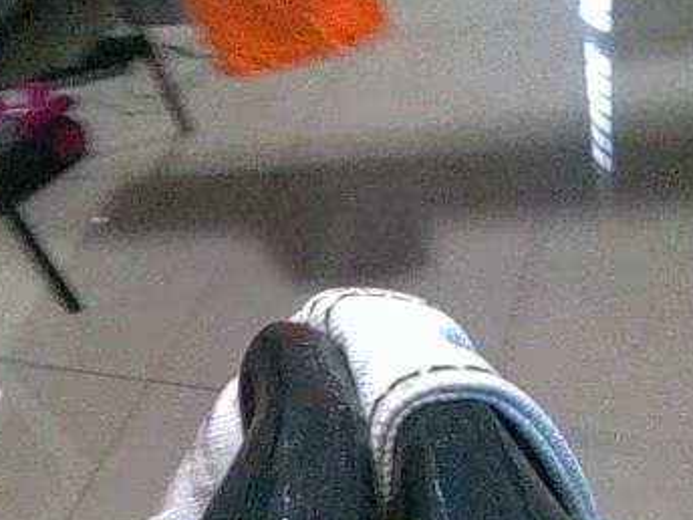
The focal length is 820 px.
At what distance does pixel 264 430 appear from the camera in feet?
0.235

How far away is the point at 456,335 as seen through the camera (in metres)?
0.097

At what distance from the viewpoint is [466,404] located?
74 millimetres

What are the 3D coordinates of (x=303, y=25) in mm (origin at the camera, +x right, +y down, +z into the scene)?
(-47, -251, 879)

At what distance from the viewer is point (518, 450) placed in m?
0.072

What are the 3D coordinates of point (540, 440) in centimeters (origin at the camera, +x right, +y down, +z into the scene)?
(1.9, 1.7, 7.9)

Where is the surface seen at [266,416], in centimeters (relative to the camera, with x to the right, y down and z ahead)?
(-0.7, 1.4, 7.3)

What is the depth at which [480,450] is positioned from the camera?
6.8 centimetres

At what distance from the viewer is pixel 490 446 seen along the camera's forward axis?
2.72 inches

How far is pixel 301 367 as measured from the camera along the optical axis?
0.261ft

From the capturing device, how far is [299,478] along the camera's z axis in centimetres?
6.6

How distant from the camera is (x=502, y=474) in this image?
0.217 feet
